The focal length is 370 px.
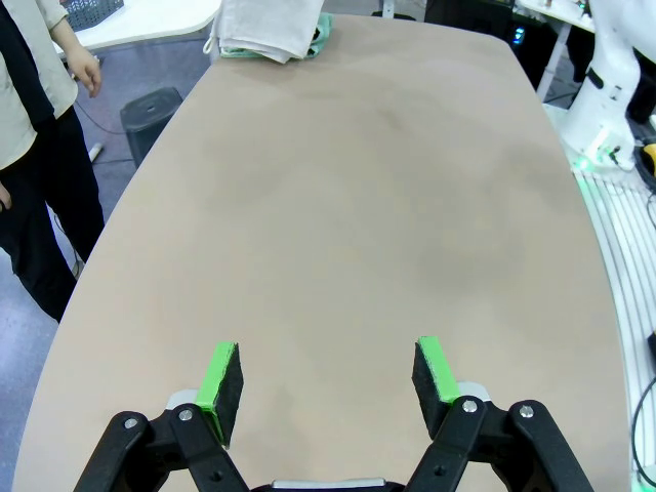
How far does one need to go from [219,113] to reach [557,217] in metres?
0.484

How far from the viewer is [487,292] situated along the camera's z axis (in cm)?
34.4

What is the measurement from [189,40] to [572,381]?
3179 millimetres

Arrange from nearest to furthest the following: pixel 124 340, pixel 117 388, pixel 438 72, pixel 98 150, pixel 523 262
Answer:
pixel 117 388 → pixel 124 340 → pixel 523 262 → pixel 438 72 → pixel 98 150

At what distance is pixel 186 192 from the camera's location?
0.418m

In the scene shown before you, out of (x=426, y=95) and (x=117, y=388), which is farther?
(x=426, y=95)

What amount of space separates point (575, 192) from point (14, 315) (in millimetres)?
1982

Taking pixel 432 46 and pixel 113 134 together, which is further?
pixel 113 134

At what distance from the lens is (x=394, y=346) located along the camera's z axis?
1.033 feet

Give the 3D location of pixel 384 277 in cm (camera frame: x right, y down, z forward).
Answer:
(5.6, 2.3, 35.4)

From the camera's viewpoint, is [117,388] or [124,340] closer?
[117,388]

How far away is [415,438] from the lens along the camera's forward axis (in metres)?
0.270

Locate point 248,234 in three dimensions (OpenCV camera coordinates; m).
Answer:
(-0.081, -0.020, 0.383)

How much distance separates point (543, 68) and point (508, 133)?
71.39 inches

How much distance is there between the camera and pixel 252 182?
1.392ft

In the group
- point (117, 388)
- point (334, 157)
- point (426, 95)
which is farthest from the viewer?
point (426, 95)

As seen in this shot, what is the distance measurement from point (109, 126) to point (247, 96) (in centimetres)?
194.0

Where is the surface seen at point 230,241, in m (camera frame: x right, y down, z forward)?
(-0.100, -0.012, 0.377)

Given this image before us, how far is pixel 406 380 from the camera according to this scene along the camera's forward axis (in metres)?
0.297

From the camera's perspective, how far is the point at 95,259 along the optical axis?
1.197ft

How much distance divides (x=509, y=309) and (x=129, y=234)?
41.6 centimetres

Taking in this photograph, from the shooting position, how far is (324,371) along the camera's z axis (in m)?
0.303

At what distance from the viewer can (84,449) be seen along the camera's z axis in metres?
0.251
